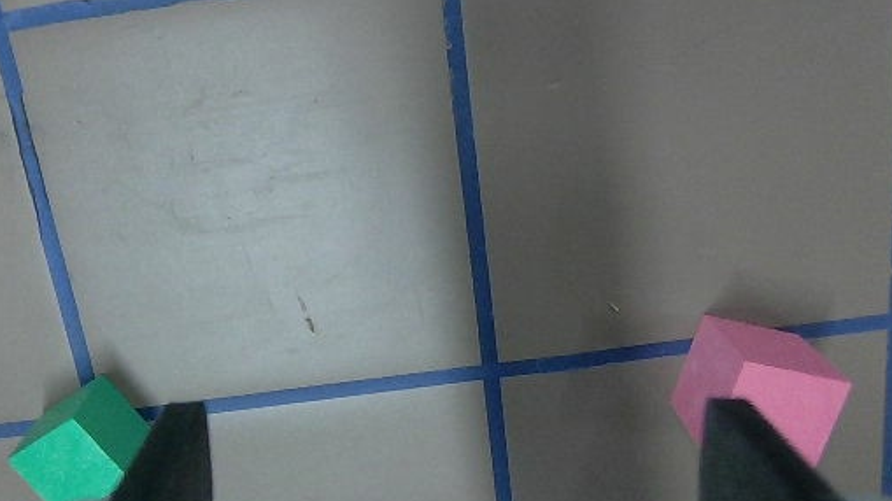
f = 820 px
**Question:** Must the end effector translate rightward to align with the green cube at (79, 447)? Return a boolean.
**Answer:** false

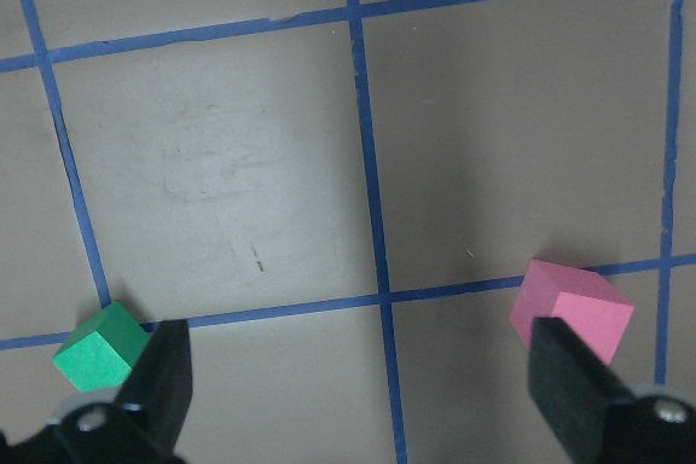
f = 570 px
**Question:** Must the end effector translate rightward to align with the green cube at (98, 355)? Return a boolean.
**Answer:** false

